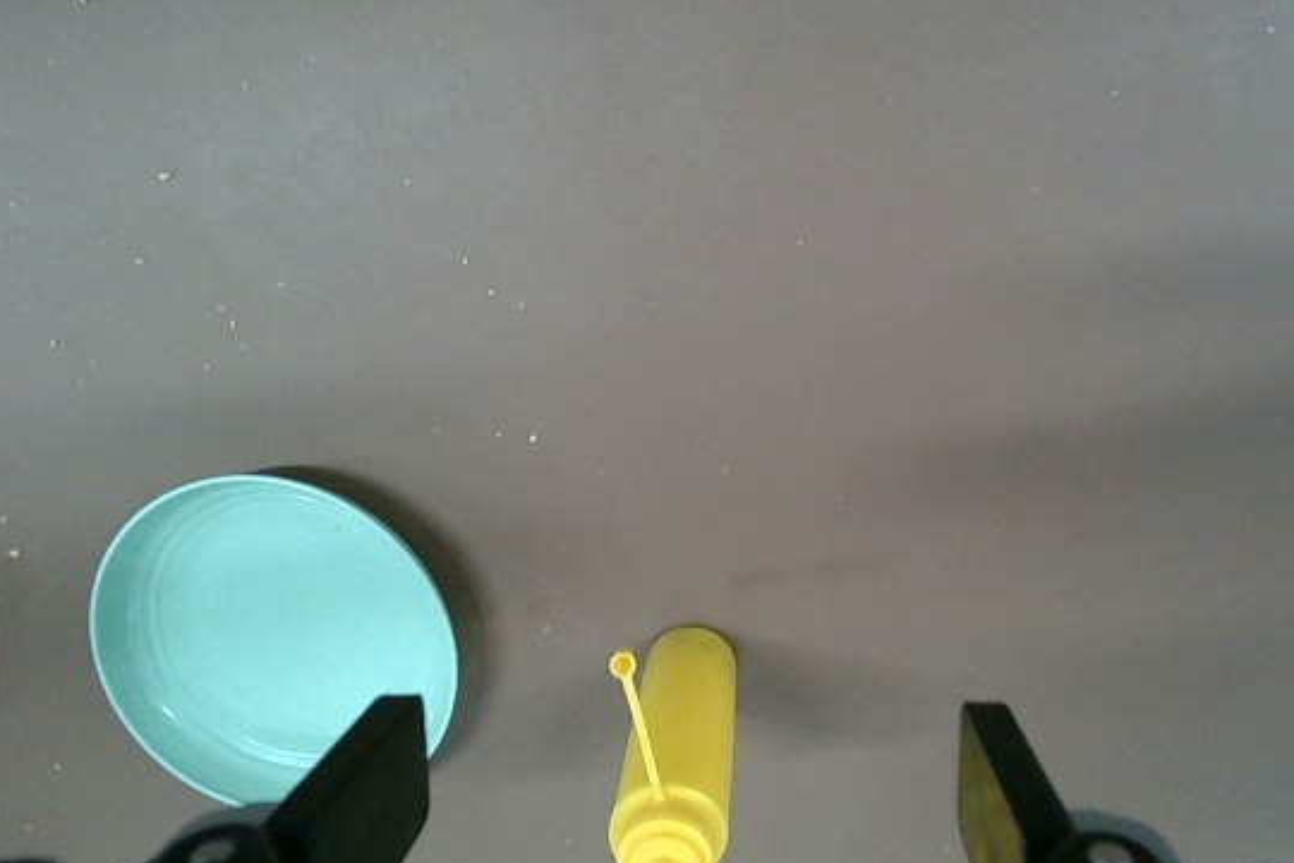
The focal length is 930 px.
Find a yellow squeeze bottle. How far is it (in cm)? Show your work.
Position in the image: (669, 828)
Edge pixels: (621, 779), (729, 779)
Span in pixels = 729 - 621 = 108 px
Real span: about 4.5 cm
Depth = focal length * real span / span in pixels = 930 * 4.5 / 108 = 38.8 cm
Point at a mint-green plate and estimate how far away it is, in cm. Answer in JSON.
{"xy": [259, 607], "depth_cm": 50.3}
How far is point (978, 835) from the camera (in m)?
0.134
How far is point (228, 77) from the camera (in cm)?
44.6
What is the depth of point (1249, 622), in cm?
47.7
